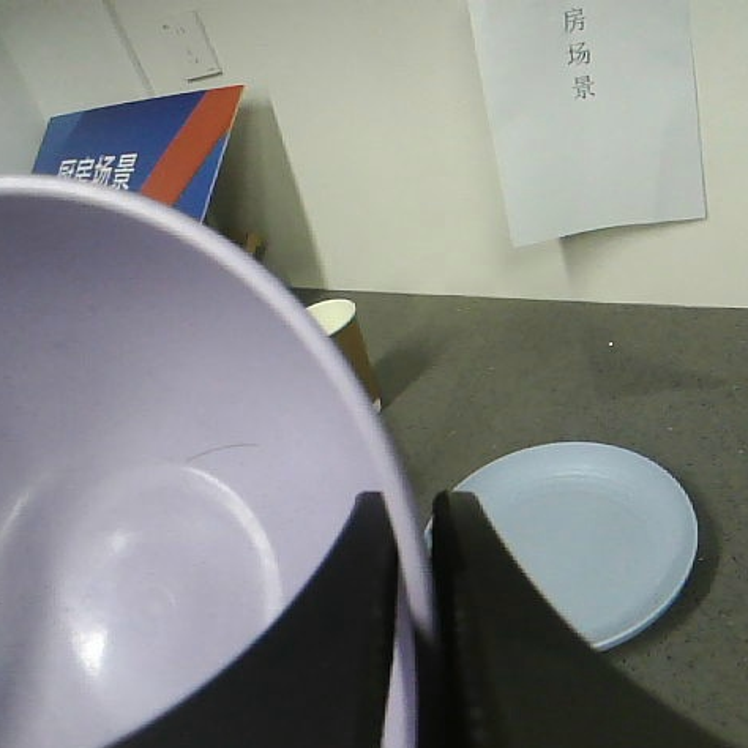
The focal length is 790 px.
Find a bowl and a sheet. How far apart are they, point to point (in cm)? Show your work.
Bowl: pixel (120, 523), depth ≈ 17.2 cm
Sheet: pixel (586, 117), depth ≈ 80.4 cm
Difference across the image ≈ 36.3 cm
Depth difference = 80.4 - 17.2 = 63.2 cm
Straight-line distance = √(difference across the image² + depth difference²) = √(36.3² + 63.2²) = 72.9 cm
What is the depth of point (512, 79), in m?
0.799
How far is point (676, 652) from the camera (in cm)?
53.6
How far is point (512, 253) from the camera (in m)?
1.009
